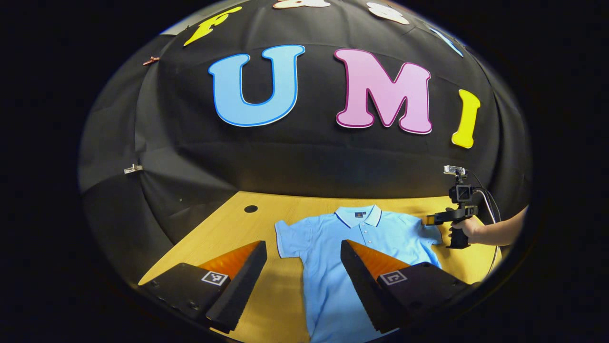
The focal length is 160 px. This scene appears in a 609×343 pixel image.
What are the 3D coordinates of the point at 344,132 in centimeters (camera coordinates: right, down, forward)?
(10.9, -14.3, 43.7)

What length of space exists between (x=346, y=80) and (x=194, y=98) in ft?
1.75

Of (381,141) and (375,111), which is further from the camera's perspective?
(381,141)

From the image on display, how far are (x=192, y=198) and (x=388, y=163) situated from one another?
821 mm

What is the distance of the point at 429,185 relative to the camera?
509 millimetres

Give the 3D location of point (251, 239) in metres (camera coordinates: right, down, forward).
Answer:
(-0.161, 0.211, 0.384)

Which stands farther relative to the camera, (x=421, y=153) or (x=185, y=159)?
(x=185, y=159)

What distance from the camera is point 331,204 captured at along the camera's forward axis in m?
0.56

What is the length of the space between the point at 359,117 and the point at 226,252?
573 mm

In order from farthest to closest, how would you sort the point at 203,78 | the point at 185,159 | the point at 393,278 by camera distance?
the point at 185,159
the point at 203,78
the point at 393,278

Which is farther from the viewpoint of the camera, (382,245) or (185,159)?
(185,159)

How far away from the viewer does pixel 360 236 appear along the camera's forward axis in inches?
15.35

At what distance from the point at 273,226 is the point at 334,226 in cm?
18.8

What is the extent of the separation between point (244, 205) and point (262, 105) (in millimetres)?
413

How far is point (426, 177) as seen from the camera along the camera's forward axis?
0.49 meters

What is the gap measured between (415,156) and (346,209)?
13.17 inches

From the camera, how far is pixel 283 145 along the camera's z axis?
479mm

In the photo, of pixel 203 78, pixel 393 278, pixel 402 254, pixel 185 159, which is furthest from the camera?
pixel 185 159

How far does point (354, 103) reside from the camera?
38.2 cm

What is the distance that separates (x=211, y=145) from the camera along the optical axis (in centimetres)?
48.4

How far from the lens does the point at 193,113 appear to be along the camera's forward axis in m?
0.41

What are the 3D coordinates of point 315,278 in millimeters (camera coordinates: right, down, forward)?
(17, 257, 262)

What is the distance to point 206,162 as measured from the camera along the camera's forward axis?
534mm
